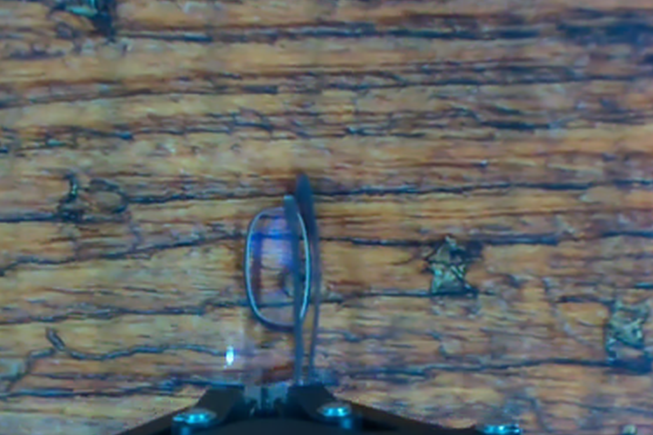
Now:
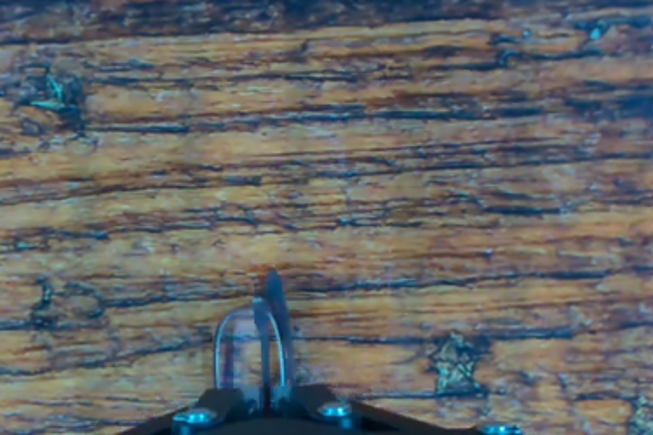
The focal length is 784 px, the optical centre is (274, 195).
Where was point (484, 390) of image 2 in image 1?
[474, 290]
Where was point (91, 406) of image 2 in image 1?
[111, 295]
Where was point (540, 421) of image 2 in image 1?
[525, 321]
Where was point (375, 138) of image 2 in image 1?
[384, 54]
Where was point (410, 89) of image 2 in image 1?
[418, 10]
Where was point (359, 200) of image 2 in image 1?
[367, 111]
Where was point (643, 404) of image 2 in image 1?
[619, 308]
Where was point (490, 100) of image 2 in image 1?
[490, 22]
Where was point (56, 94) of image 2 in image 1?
[89, 1]
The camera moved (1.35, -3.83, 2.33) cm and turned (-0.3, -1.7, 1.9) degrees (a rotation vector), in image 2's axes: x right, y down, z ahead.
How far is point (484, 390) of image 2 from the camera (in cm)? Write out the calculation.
Same point in image 1: (474, 290)
Lens distortion: small
Without the rotation = (474, 290) rotated by (0.3, 1.7, -1.9) degrees = (502, 279)
Parallax in y = 279 - 390 = -111 px
Pixels from centre = 279 - 195 = 84 px
Depth = (focal length * move down - pixels from centre * move ahead) / parallax = (784 * (-3.83) - 84 * 2.33) / (-111) = (-3002.72 - 195.72) / (-111) = -3198.44 / (-111) = 28.8 cm
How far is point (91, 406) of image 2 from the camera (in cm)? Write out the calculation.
Same point in image 1: (111, 295)
Lens distortion: small
Without the rotation = (111, 295) rotated by (0.3, 1.7, -1.9) degrees = (139, 295)
Parallax in y = 295 - 406 = -111 px
Pixels from centre = 295 - 195 = 100 px
Depth = (focal length * move down - pixels from centre * move ahead) / parallax = (784 * (-3.83) - 100 * 2.33) / (-111) = (-3002.72 - 233) / (-111) = -3235.72 / (-111) = 29.2 cm
